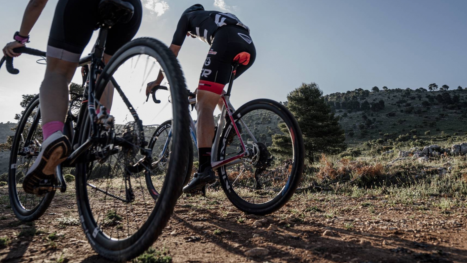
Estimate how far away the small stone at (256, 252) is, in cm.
163.5
